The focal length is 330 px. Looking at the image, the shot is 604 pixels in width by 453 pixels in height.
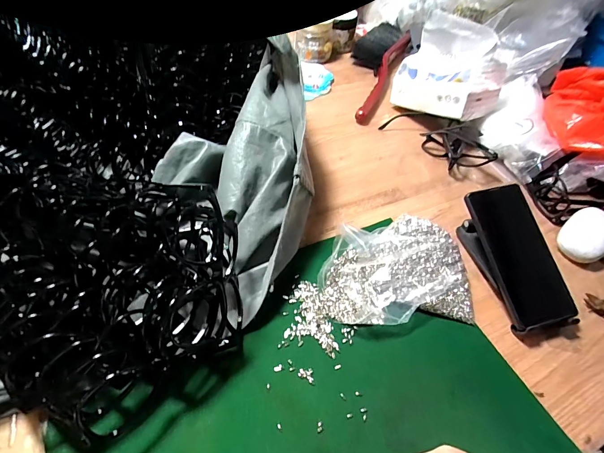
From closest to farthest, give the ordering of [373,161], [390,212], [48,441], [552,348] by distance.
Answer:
[48,441] < [552,348] < [390,212] < [373,161]

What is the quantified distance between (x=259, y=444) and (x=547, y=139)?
1.978ft

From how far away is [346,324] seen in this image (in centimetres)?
36.4

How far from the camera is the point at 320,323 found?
0.364m

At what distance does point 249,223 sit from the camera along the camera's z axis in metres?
0.384

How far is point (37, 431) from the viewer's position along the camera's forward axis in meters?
0.287

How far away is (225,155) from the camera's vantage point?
0.407 metres

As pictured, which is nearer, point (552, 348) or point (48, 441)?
point (48, 441)

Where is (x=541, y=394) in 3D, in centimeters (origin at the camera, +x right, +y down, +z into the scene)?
(24.0, 16.8, 33.5)

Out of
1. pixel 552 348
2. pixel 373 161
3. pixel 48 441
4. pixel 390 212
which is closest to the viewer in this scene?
pixel 48 441

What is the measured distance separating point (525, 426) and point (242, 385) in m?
0.271

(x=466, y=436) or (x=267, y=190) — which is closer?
(x=466, y=436)

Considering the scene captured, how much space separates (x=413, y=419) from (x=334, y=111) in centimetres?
50.8

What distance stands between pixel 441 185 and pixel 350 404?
0.361 metres

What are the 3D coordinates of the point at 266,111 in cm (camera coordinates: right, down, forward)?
(-4.6, -14.7, 42.8)

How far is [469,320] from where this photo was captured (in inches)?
14.77

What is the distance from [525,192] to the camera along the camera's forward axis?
527 mm

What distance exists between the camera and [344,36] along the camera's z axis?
0.759m

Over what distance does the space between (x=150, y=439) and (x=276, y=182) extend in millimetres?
279

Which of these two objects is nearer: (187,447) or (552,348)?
(187,447)

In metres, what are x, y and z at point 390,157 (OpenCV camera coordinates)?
(0.146, -0.114, 0.555)

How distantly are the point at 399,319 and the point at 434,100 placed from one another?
1.281 ft

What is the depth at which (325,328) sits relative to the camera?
1.185 feet
